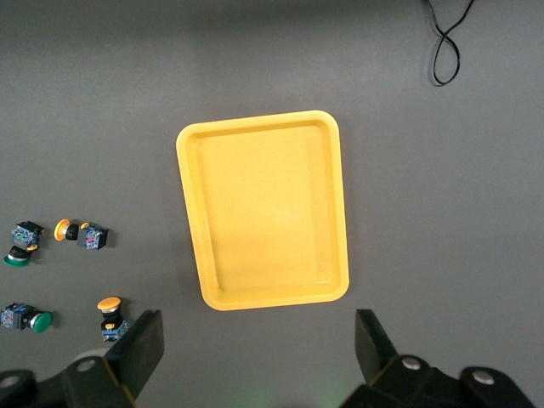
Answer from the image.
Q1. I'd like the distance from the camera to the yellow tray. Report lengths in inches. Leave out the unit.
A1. 23.0

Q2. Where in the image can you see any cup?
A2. not in frame

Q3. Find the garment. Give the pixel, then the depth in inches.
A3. not in the image

